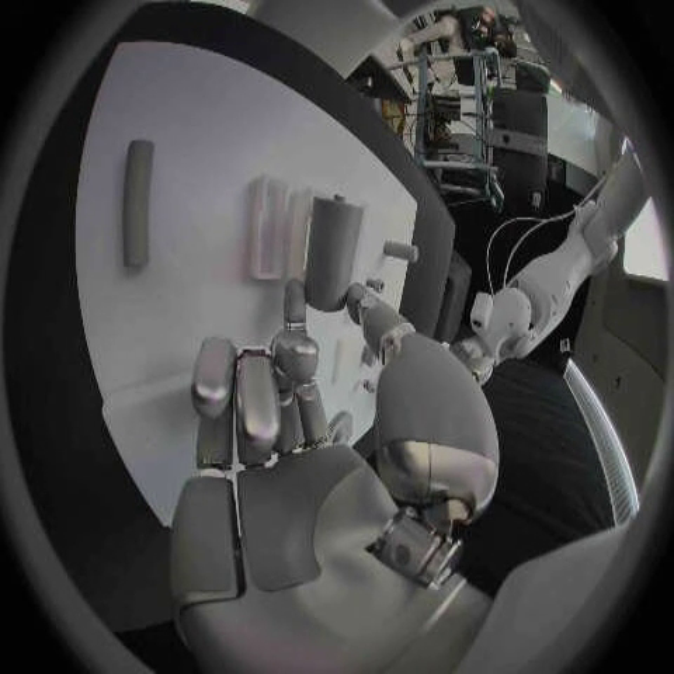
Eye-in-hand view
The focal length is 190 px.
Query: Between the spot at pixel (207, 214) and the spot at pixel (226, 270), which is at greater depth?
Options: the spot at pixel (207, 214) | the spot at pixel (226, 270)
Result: the spot at pixel (226, 270)
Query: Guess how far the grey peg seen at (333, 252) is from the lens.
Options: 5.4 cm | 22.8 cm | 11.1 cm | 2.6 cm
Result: 11.1 cm
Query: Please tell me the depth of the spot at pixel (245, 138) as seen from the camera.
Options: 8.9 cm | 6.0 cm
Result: 8.9 cm
